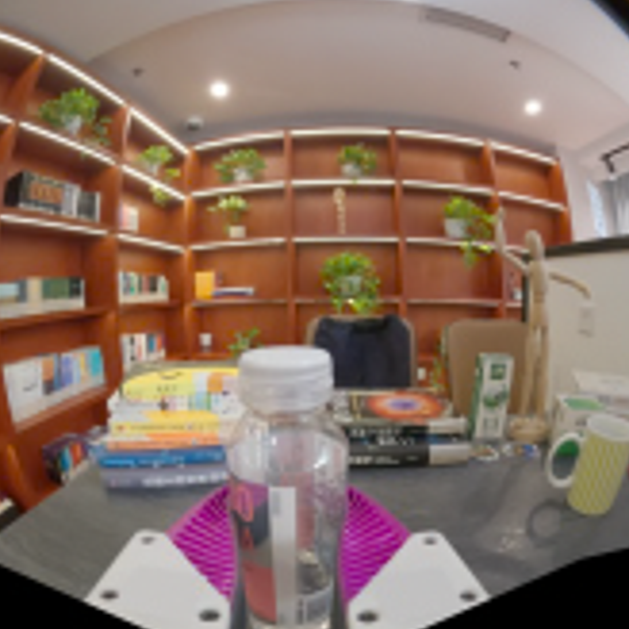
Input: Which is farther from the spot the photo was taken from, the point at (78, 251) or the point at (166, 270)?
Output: the point at (166, 270)
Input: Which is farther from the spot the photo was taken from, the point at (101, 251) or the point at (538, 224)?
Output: the point at (538, 224)
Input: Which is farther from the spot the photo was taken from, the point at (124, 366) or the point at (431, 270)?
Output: the point at (431, 270)
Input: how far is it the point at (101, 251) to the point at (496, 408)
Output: 2.0 m
